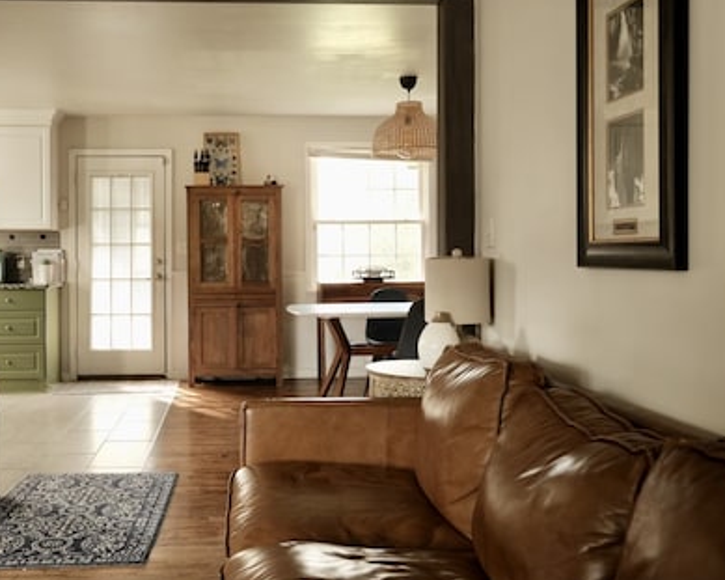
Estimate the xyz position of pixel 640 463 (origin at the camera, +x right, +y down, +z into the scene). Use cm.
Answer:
(45, 28, 127)

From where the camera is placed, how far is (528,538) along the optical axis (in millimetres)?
1401

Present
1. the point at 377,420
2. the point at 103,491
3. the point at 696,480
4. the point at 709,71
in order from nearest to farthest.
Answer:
the point at 696,480, the point at 709,71, the point at 377,420, the point at 103,491

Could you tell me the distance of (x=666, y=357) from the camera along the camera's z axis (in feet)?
5.83

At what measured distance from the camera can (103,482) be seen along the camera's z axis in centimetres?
359

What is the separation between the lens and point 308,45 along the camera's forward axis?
4600 mm

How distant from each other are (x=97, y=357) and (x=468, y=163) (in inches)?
187

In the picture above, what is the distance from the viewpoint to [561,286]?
7.66ft

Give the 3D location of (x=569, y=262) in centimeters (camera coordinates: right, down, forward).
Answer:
(61, -8, 228)

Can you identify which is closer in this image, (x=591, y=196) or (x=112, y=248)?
(x=591, y=196)

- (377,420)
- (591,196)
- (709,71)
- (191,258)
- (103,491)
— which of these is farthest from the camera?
(191,258)

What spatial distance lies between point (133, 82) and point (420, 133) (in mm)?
2253

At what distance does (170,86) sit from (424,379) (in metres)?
3.64

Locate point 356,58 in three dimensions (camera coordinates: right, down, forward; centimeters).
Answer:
(-4, -154, 494)

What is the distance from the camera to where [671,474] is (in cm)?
116

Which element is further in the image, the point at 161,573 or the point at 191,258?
the point at 191,258

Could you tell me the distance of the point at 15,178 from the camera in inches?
243

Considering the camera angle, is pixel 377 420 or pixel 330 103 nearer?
pixel 377 420

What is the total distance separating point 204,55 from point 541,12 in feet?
9.35

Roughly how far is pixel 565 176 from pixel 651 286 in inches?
22.4

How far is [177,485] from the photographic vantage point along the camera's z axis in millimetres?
3607

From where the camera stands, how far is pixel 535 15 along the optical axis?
2475 millimetres

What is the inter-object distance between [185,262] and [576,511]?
5.87 meters
